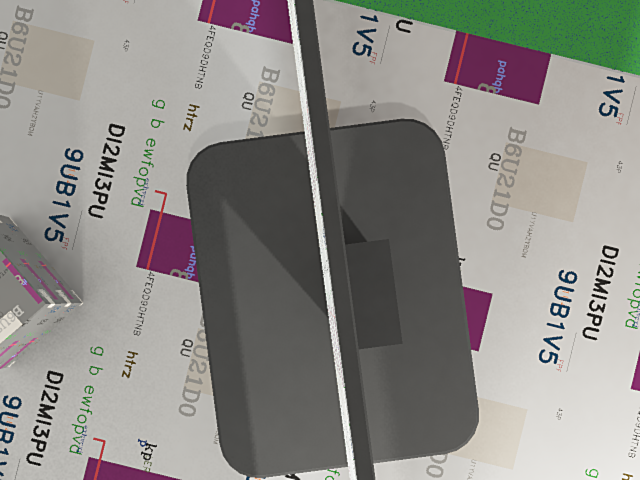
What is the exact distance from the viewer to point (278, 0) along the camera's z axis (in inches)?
54.13

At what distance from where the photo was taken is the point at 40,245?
4.495 feet

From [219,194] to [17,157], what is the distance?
135 millimetres

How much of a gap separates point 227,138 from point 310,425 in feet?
0.640

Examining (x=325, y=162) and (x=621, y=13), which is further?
(x=621, y=13)

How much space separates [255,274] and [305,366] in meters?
0.068

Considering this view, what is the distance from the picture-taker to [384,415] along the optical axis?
135.8 cm

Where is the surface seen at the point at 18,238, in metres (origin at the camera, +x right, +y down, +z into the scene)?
(-0.189, -0.001, 1.316)

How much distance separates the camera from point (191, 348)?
1369mm

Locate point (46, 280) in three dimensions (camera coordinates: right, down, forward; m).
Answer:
(-0.166, 0.025, 1.273)

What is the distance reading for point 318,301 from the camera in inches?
53.54

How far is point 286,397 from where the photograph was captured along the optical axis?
4.456ft

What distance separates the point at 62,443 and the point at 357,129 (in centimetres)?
28.1

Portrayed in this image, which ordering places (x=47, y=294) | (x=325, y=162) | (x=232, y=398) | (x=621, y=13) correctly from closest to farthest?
(x=325, y=162) < (x=47, y=294) < (x=232, y=398) < (x=621, y=13)

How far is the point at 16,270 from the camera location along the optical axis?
1.184 m

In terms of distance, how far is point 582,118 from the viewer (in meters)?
1.374
